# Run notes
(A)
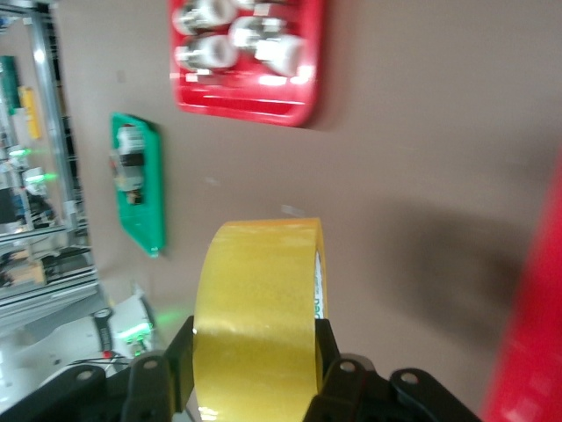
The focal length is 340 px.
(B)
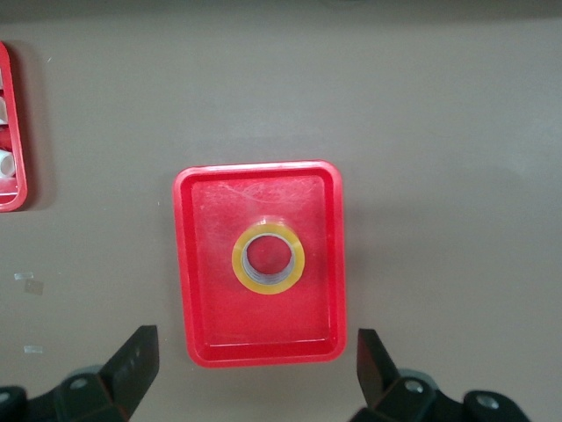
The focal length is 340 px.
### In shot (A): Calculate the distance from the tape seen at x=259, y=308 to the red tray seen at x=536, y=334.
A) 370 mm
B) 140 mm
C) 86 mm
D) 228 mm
D

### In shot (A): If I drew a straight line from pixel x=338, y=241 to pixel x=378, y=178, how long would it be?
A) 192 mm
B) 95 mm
B

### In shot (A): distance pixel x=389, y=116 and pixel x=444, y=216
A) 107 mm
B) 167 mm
A

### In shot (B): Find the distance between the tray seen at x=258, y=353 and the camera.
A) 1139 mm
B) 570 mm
B

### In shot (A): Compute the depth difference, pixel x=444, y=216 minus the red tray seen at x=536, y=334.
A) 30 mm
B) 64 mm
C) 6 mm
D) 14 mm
B

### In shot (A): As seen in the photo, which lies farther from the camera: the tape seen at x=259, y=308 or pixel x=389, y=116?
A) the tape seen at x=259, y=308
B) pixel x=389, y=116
B

